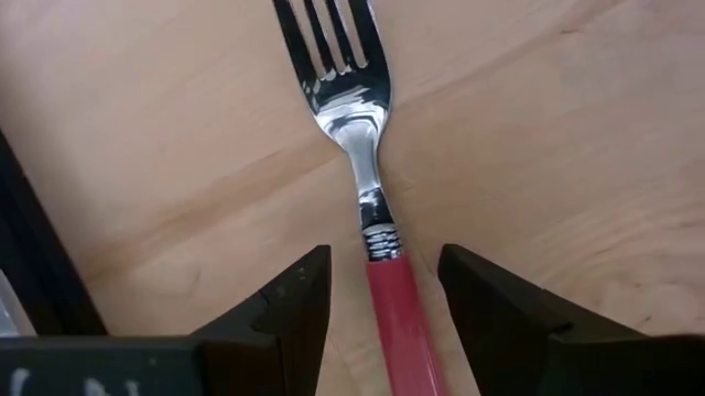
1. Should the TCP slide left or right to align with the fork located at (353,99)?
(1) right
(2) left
(2) left
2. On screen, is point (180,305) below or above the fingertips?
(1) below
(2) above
(1) below
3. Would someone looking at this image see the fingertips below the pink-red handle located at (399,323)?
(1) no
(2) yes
(1) no
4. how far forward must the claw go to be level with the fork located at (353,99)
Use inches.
0.3 in
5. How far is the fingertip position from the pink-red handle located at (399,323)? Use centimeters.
1.8 cm
